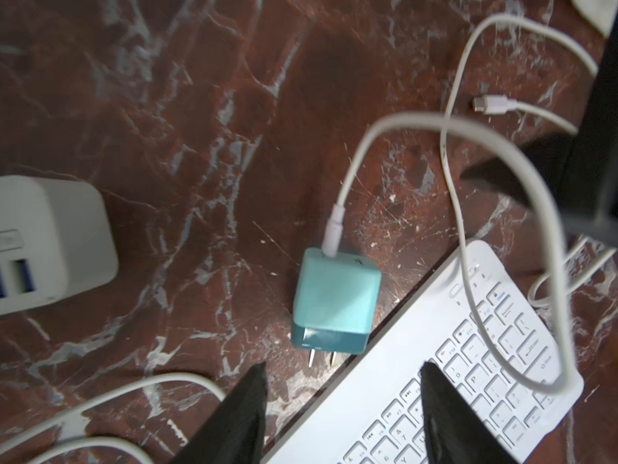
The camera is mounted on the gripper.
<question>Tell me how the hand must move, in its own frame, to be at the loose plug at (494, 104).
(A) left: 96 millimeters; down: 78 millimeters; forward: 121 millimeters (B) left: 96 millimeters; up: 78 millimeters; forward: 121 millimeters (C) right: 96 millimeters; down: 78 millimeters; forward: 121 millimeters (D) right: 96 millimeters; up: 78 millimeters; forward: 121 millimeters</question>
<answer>(D) right: 96 millimeters; up: 78 millimeters; forward: 121 millimeters</answer>
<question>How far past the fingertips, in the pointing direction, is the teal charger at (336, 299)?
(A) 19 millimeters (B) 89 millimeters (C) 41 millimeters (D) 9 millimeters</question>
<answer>(C) 41 millimeters</answer>
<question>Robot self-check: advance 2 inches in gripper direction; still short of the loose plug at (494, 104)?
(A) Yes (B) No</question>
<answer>(A) Yes</answer>
